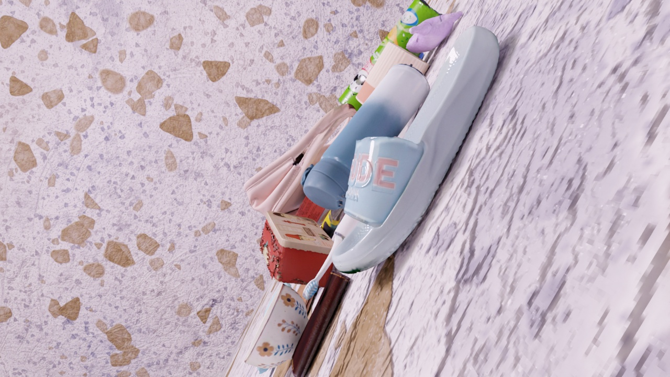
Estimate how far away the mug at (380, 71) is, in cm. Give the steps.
Edge pixels: (399, 46), (362, 103)
True size across the line of sight: about 11.5 cm
Apparent size = sqrt((399 - 362)^2 + (103 - 46)^2) = 68 px
Focal length: about 480 px
Depth = focal length * true size / apparent size = 480 * 11.5 / 68 = 81.2 cm
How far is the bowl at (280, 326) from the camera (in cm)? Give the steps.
Edge pixels: (296, 291), (261, 368)
True size across the line of sight: about 11.3 cm
Apparent size = sqrt((296 - 261)^2 + (368 - 291)^2) = 85 px
Depth = focal length * true size / apparent size = 480 * 11.3 / 85 = 63.8 cm
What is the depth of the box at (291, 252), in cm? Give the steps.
Edge pixels: (296, 215), (296, 284)
True size across the line of sight: about 10.3 cm
Apparent size = 284 - 215 = 69 px
Depth = focal length * true size / apparent size = 480 * 10.3 / 69 = 71.7 cm
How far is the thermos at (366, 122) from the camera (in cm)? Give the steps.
Edge pixels: (416, 68), (312, 202)
True size across the line of sight: about 21.8 cm
Apparent size = sqrt((416 - 312)^2 + (202 - 68)^2) = 170 px
Depth = focal length * true size / apparent size = 480 * 21.8 / 170 = 61.6 cm
